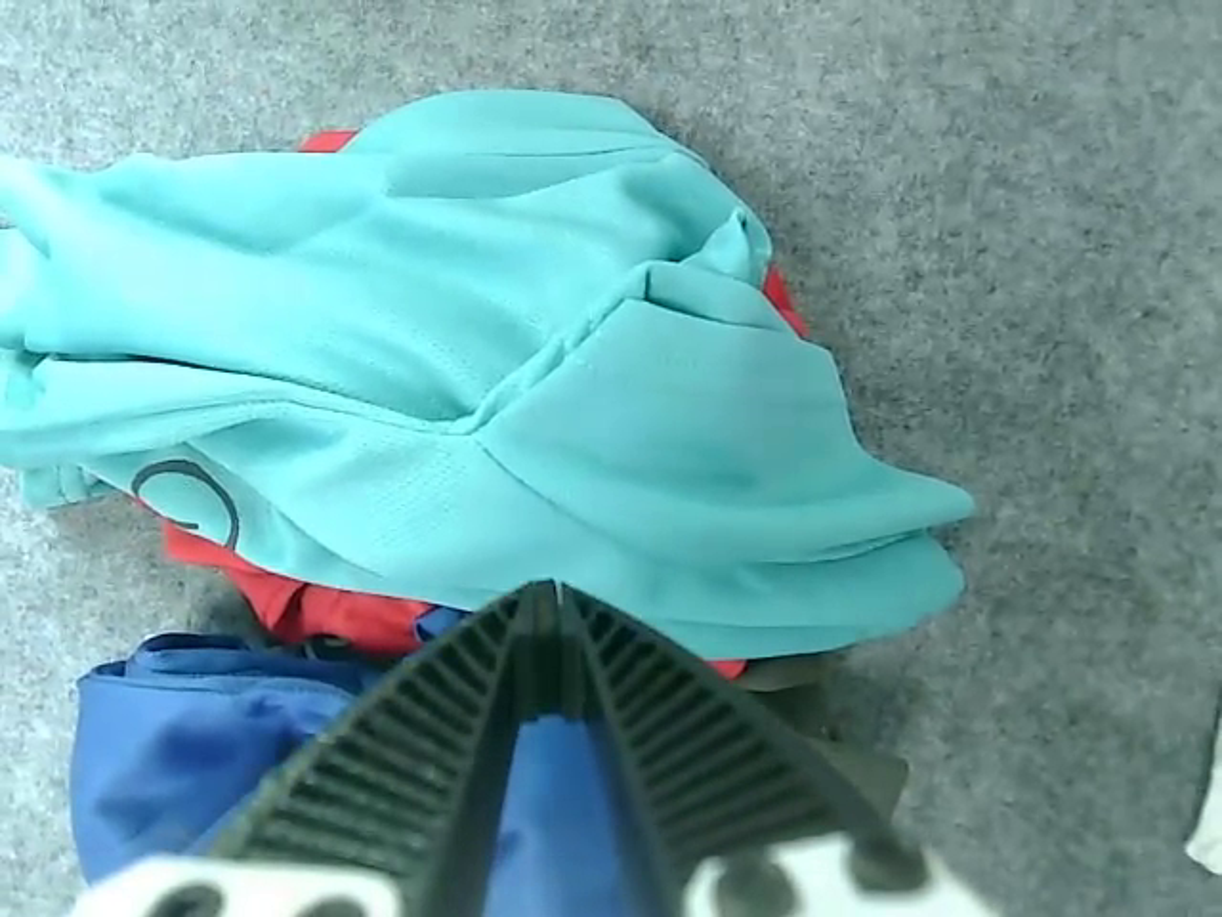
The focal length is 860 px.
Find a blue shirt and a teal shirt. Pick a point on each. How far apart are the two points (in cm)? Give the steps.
Blue shirt: at (170, 763), depth ≈ 22.3 cm
Teal shirt: at (476, 365), depth ≈ 17.9 cm
Gap across the image ≈ 12.9 cm
Depth gap = 22.3 - 17.9 = 4.4 cm
Straight-line distance = √(gap across the image² + depth gap²) = √(12.9² + 4.4²) = 13.6 cm
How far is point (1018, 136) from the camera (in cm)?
26.8
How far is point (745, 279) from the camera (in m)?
0.185
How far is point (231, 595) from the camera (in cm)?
28.1
